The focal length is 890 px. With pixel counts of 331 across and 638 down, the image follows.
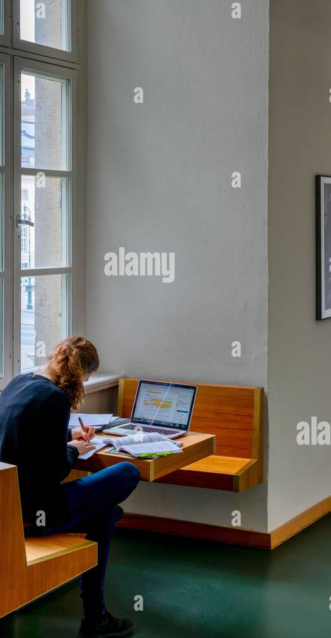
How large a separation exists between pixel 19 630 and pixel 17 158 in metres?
2.43

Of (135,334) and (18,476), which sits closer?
(18,476)

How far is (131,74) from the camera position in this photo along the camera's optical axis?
5.31 meters

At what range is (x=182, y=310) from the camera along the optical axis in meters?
5.22

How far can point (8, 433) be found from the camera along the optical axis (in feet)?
11.7

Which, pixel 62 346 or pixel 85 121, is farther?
pixel 85 121

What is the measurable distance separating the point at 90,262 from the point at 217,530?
1.78 m

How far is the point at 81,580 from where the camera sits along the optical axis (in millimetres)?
3862

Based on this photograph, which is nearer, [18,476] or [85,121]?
[18,476]

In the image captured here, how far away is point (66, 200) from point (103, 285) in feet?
1.85

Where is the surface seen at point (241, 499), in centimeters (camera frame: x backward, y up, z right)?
(-504, -101, 42)

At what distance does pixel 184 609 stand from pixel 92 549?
0.77m

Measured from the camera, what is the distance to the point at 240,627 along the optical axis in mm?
4020

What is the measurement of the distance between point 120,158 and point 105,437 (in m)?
1.89

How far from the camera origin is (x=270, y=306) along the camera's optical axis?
16.2ft

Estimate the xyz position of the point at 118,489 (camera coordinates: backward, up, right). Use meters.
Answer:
(-3.86, -0.73, -0.20)

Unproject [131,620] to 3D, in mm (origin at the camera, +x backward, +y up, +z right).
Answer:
(-4074, -1362, -155)

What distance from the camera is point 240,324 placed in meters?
5.03

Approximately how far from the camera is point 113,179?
542 cm

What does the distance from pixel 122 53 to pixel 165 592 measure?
10.1ft

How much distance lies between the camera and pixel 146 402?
4.68 m
